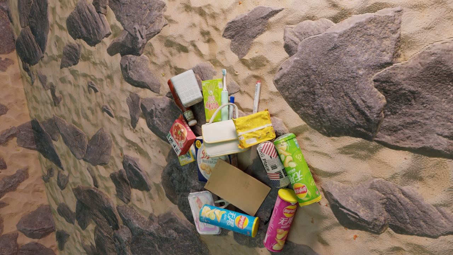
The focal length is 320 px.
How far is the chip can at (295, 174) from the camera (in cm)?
99.4
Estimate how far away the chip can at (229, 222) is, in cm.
118.0
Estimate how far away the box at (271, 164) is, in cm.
104.7
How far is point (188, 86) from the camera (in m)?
1.176
